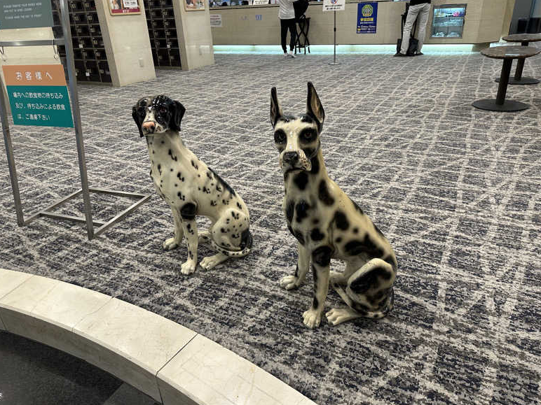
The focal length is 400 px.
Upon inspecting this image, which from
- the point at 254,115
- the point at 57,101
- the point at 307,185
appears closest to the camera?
the point at 307,185

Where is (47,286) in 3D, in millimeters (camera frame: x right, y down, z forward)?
(-972, 366, 1730)

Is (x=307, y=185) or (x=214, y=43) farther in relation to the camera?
(x=214, y=43)

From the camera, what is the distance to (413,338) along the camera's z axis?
4.86 feet

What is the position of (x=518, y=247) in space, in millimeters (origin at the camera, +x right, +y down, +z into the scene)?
(1245, 225, 1983)

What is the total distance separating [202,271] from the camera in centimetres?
189

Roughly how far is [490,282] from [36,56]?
8.36ft

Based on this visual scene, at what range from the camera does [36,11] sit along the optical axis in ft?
6.43

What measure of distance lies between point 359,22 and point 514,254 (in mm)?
8142

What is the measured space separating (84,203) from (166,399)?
1222 millimetres

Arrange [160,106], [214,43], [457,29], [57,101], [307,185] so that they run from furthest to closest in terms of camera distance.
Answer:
[214,43], [457,29], [57,101], [160,106], [307,185]

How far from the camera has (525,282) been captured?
174 cm

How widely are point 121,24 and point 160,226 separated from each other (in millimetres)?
5216

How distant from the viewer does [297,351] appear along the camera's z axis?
4.74ft

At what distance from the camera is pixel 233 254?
191 cm

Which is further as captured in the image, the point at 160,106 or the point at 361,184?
the point at 361,184

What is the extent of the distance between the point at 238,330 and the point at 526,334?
3.56 ft

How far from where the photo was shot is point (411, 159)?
3130 mm

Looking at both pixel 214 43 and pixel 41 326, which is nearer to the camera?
pixel 41 326

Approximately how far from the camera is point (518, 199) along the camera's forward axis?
2430mm

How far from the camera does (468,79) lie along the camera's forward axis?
18.7 ft

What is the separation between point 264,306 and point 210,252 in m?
0.50

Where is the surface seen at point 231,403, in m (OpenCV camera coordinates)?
(-0.12, 0.61, 1.21)
